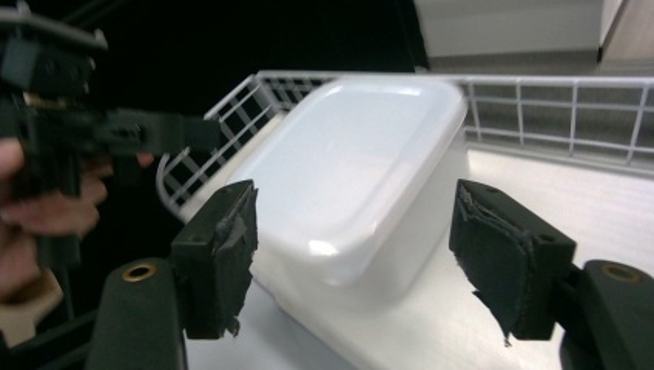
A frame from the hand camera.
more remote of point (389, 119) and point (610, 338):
point (389, 119)
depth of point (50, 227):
10.4in
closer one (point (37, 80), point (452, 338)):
point (37, 80)
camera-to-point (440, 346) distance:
12.8in
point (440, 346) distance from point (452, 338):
0.6in
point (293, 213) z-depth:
12.5in
